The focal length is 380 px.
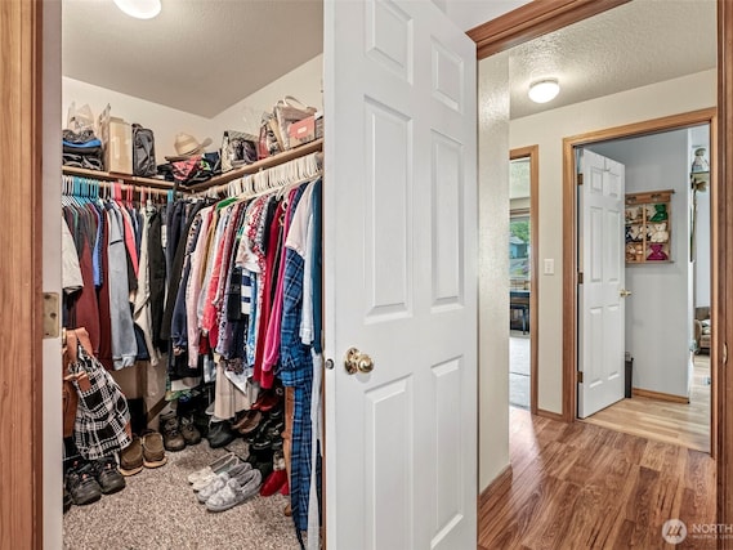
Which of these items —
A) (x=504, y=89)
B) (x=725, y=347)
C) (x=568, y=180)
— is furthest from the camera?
(x=568, y=180)

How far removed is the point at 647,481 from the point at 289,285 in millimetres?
2240

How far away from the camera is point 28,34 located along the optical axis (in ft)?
1.88

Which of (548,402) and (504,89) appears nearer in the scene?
(504,89)

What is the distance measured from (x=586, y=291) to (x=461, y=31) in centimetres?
234

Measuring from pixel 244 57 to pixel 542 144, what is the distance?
7.68ft

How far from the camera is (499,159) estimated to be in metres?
2.10

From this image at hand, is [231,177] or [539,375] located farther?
[539,375]

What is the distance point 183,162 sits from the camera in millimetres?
2676

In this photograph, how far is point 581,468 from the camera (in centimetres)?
226

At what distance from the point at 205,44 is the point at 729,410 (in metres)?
2.77

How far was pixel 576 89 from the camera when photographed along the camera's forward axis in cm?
279

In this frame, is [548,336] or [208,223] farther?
[548,336]

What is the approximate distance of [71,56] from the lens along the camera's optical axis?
230cm

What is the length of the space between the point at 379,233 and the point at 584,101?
2.77 m

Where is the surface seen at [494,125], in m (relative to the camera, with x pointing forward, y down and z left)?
(2.03, -0.80, -0.68)

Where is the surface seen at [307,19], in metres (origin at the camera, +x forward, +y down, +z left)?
(2.04, -1.36, 0.32)

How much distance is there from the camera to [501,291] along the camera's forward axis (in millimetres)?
2149

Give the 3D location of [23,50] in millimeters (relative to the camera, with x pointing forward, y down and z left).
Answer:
(568, -332, 508)

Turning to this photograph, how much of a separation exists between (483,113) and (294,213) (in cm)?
110

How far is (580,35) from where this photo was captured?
7.11ft

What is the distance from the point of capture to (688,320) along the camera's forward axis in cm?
328

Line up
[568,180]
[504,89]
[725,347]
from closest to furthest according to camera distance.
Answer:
1. [725,347]
2. [504,89]
3. [568,180]
